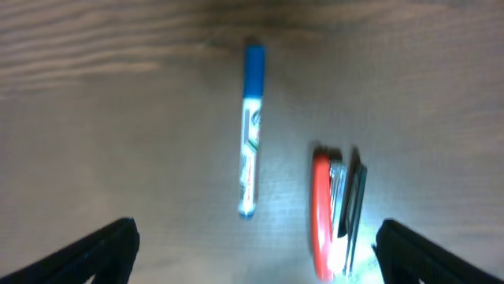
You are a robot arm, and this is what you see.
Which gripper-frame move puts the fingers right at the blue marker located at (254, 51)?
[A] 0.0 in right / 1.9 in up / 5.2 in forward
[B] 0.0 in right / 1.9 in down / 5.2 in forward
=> A
